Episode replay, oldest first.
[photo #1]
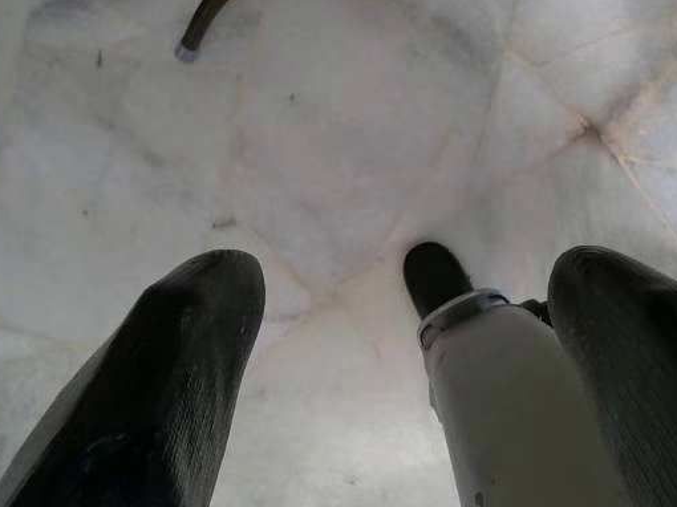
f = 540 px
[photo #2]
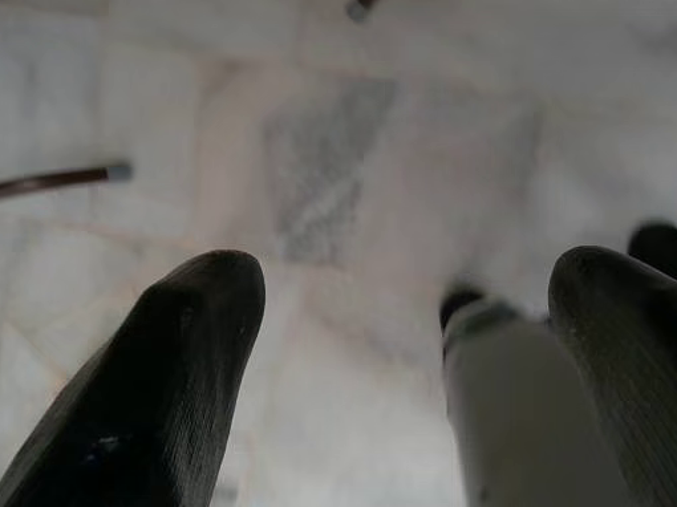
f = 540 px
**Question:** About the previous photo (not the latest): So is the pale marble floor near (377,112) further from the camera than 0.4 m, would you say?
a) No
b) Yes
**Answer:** b)

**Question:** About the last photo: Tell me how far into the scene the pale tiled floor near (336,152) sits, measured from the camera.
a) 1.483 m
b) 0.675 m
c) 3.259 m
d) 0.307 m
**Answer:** b)

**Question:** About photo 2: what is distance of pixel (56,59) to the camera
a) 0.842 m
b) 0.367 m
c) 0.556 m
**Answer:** a)

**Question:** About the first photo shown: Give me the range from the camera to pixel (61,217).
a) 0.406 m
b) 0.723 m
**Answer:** b)

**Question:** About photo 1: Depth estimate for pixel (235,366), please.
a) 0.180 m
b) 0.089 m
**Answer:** b)

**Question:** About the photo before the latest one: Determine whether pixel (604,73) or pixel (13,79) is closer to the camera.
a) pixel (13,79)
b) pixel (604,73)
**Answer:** b)

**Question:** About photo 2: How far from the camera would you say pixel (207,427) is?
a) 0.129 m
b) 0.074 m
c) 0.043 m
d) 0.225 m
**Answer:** b)

